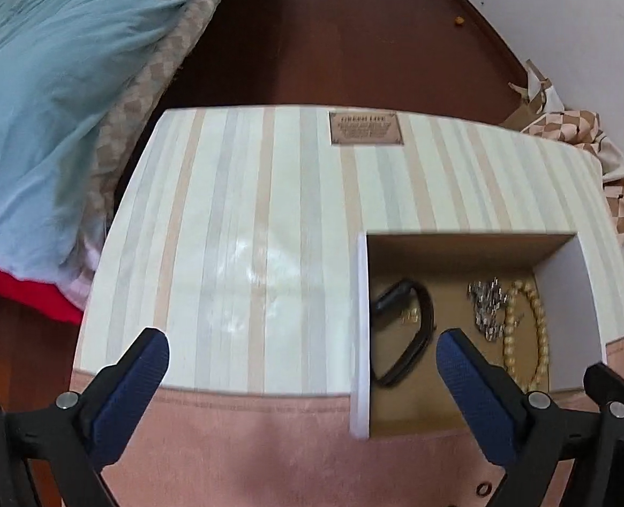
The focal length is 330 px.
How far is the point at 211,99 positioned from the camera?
0.988 meters

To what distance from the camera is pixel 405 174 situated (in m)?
0.298

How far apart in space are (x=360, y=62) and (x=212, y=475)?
4.084 ft

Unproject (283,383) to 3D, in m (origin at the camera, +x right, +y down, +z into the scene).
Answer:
(-0.020, 0.095, 0.227)

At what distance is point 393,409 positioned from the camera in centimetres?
21.5

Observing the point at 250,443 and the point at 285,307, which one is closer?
the point at 250,443

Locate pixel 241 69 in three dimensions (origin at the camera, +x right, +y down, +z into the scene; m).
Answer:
(-0.257, -0.672, 1.052)

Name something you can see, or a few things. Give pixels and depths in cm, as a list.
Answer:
- striped cream-and-pink counter (245, 247): 27.2 cm

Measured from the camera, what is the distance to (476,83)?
1021 millimetres

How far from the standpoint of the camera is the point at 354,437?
0.209m

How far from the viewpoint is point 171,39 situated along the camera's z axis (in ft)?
1.438

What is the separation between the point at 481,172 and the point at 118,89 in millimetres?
445

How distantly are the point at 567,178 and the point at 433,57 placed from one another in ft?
3.491

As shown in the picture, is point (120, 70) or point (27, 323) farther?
point (27, 323)

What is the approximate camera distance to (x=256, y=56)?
1.089m

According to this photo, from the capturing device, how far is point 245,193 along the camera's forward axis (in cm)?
29.4

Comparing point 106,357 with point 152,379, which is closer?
point 152,379

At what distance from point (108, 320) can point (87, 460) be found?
239 mm
